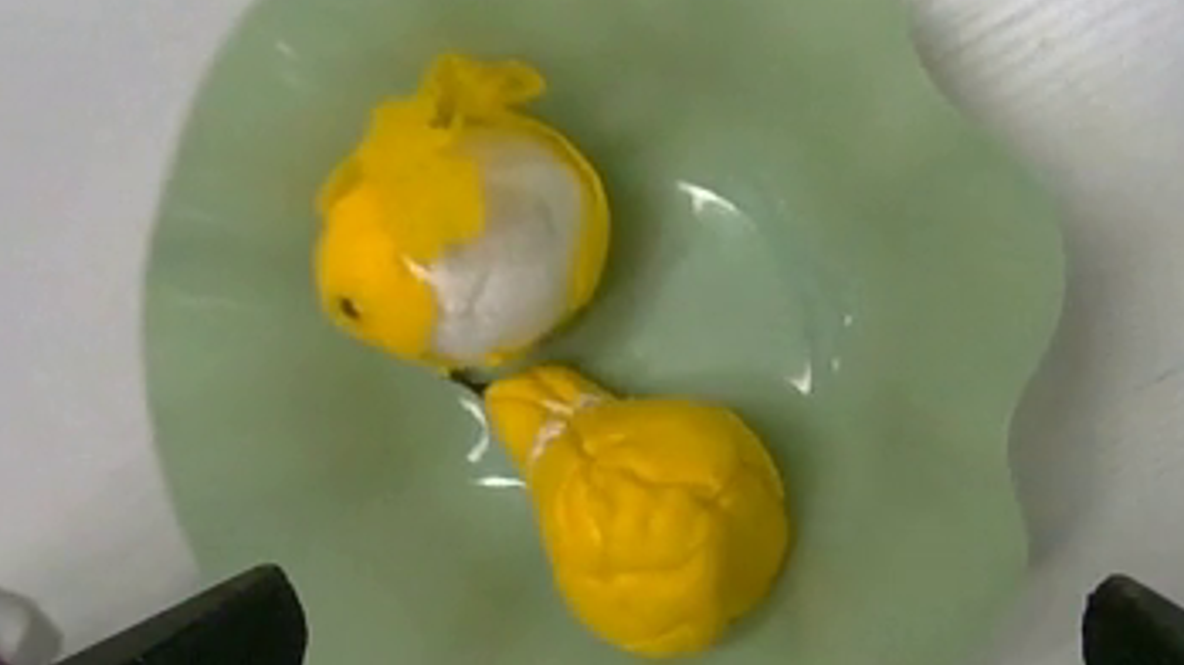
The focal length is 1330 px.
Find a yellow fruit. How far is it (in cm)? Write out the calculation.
Pixel: (656, 493)
Edge pixels: (615, 399), (714, 641)
Size in the image = √((714 − 615)² + (641 − 399)²) = 261 px
Actual size ≈ 6.3 cm
Distance = focal length × actual size ÷ size in the image = 1330 × 6.3 ÷ 261 = 32.1 cm
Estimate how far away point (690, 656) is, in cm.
35.2
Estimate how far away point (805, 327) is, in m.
0.348
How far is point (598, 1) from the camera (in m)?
0.307
